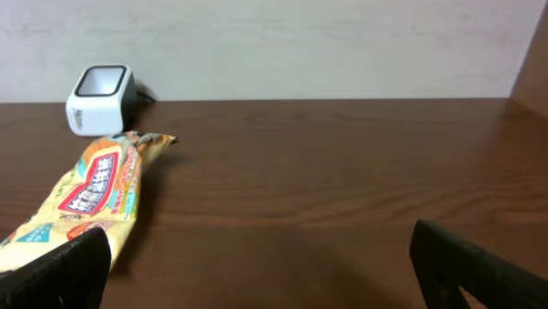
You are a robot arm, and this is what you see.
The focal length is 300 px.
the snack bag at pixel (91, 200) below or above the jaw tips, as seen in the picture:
Above
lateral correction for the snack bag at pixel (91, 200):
Left
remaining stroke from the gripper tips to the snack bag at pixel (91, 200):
180 mm
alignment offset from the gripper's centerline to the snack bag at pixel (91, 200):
170 mm to the left / 110 mm down
